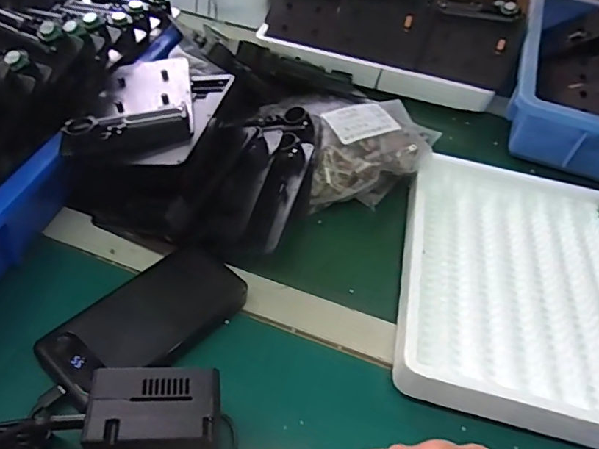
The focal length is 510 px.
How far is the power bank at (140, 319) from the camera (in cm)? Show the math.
Edges: (56, 384), (232, 271)
Actual size: about 16.0 cm
Apparent size = sqrt((232 - 56)^2 + (384 - 271)^2) = 209 px
Depth = focal length * actual size / apparent size = 510 * 16.0 / 209 = 39.0 cm
